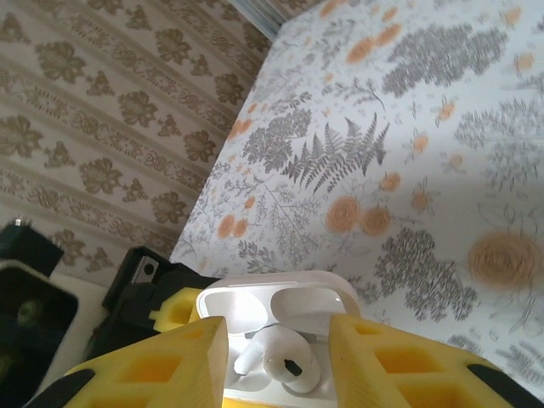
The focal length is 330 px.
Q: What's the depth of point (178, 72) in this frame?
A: 651 mm
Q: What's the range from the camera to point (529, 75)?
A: 252 mm
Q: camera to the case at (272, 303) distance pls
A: 108 mm
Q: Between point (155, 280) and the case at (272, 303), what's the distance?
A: 94 mm
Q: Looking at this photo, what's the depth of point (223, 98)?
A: 708 mm
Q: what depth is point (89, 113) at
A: 572 mm
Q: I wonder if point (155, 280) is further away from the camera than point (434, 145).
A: Nope
